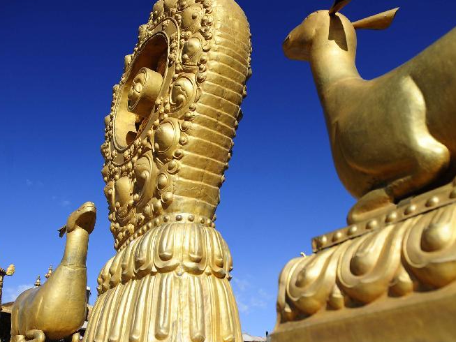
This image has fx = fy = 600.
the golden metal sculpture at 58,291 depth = 14.5 feet
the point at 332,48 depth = 6.6 feet
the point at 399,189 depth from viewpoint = 5.1 feet
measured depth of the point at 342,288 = 4.7 feet
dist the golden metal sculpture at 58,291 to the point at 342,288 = 11.2 feet
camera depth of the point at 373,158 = 5.2 feet
